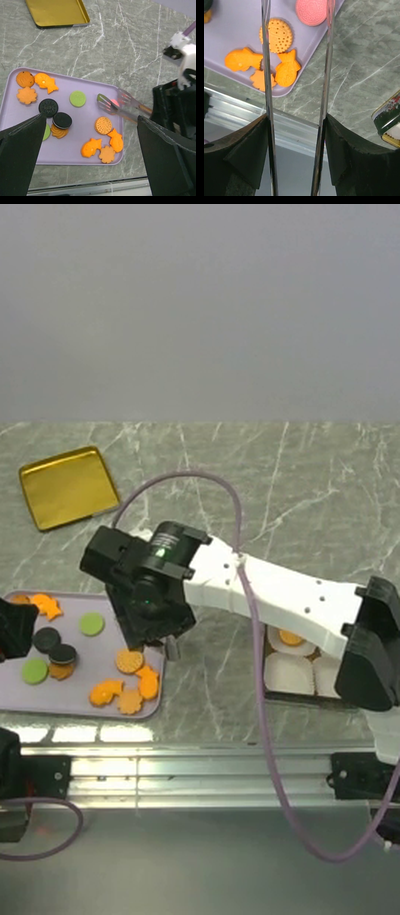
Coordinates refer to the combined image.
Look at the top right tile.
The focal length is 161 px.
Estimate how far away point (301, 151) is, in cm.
38.7
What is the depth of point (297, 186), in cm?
47.8
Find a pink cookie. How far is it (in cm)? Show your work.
Pixel: (311, 10)
Edge pixels: (296, 13), (326, 13)
Apparent span = 326 - 296 = 30 px
True span ≈ 4.0 cm
Depth = focal length * true span / apparent span = 161 * 4.0 / 30 = 21.5 cm
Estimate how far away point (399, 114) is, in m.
0.25
